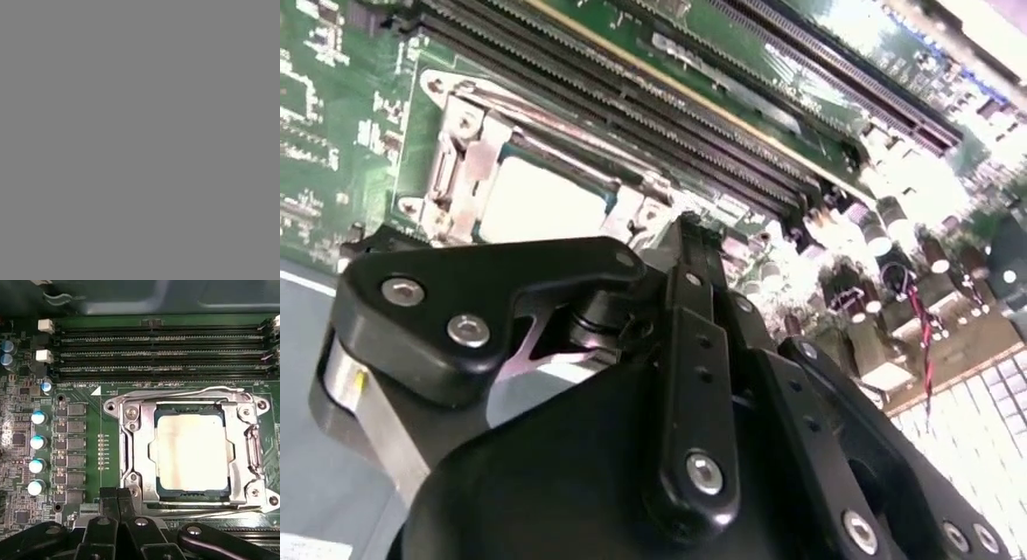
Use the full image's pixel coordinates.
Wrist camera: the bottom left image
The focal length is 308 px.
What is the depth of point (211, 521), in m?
0.173
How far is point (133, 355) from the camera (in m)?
0.201
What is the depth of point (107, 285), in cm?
18.2
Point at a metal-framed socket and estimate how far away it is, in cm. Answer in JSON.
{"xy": [131, 423], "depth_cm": 18.7}
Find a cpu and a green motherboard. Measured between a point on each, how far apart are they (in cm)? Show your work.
Cpu: at (193, 451), depth ≈ 17.8 cm
Green motherboard: at (85, 446), depth ≈ 18.7 cm
Gap across the image ≈ 6.3 cm
Depth gap = 18.7 − 17.8 = 0.9 cm
Straight-line distance = √(gap across the image² + depth gap²) = √(6.3² + 0.9²) = 6.4 cm
